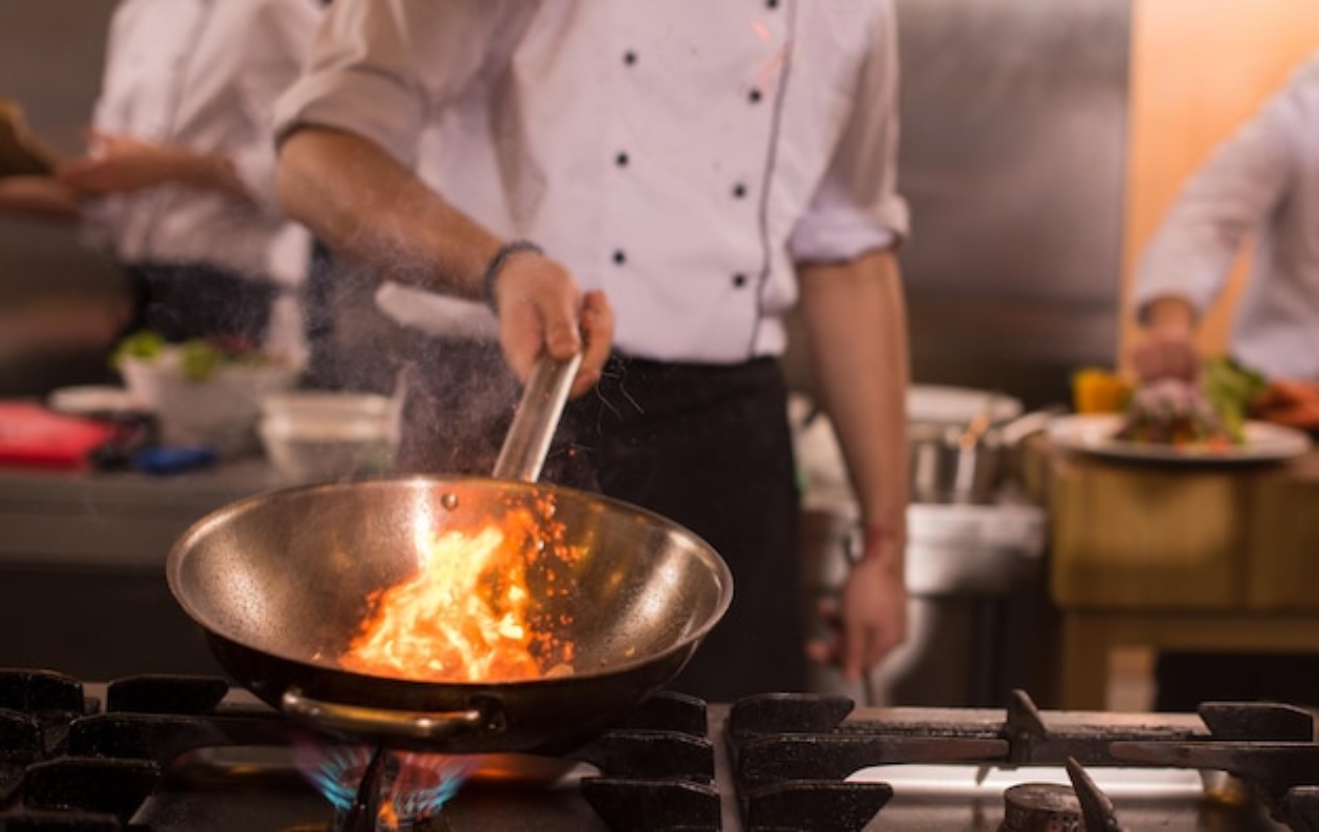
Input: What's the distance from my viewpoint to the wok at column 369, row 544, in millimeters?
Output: around 1676 millimeters
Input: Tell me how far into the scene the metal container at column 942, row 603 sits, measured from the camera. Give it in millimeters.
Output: around 2561 millimeters
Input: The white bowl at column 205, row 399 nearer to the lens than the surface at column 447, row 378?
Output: no
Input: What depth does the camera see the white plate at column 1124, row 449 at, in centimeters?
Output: around 250.8 centimeters
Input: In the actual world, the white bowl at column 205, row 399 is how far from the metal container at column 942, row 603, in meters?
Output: around 0.860 meters
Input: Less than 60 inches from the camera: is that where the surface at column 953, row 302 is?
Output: no
